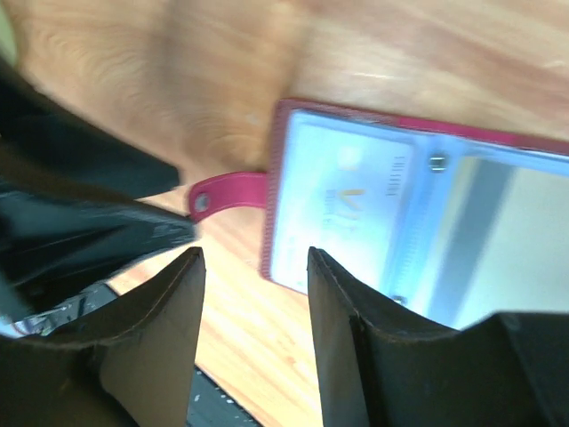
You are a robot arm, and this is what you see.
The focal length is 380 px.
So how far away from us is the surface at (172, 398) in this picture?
Roughly 9.4 centimetres.
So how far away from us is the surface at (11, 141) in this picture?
Roughly 15.9 centimetres.
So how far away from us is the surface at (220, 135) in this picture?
Roughly 21.5 centimetres.
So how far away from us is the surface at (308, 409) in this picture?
Roughly 25.2 centimetres.
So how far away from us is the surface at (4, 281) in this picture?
Roughly 13.4 centimetres.
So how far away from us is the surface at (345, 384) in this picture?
Roughly 8.5 centimetres.
